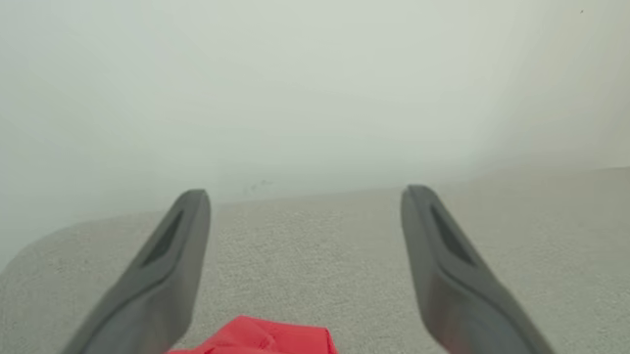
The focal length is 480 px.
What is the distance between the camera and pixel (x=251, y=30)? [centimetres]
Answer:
About 67cm from the camera.
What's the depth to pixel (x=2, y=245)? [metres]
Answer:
Maybe 0.68m.
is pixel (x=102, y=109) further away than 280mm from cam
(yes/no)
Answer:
Yes.
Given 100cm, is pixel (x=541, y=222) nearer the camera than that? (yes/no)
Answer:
Yes.
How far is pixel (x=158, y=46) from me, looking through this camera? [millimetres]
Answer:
Looks like 638mm.
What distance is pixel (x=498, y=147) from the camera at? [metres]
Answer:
0.97m, roughly.
